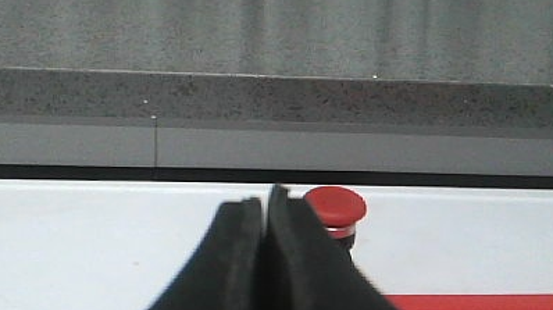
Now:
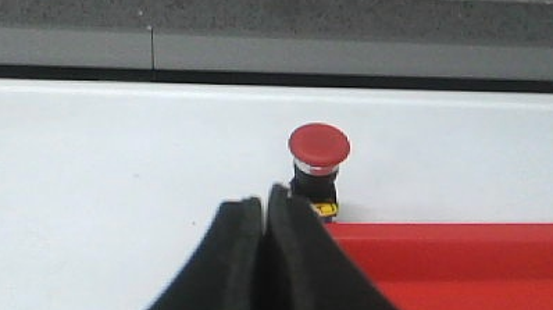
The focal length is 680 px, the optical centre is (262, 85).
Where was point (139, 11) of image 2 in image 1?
[144, 99]
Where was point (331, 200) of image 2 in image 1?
hidden
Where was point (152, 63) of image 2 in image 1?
[155, 161]
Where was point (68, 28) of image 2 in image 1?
[71, 120]
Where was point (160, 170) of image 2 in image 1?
[162, 257]
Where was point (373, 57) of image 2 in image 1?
[381, 150]
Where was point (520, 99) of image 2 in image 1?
[537, 192]
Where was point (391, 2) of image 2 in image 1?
[396, 87]
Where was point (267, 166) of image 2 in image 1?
hidden
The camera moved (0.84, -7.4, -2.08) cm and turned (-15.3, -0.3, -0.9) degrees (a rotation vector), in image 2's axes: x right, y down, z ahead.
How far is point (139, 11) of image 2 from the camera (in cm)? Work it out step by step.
Match in image 1: (144, 99)
Lens distortion: small
Corrected for the turn = (144, 99) rotated by (15.3, 0.3, 0.9) degrees = (145, -88)
Shift in y = -88 - 11 = -99 px
Pixels from centre = -88 - 85 = -173 px
Depth = (focal length * move down - pixels from centre * move ahead) / shift = (680 * (-7.4) - (-173) * (-2.08)) / (-99) = (-5032 - 359.84) / (-99) = -5391.84 / (-99) = 54.5 cm
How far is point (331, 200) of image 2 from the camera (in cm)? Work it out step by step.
Match in image 1: hidden, so can't triangulate
Estimated depth ~ 44.1 cm
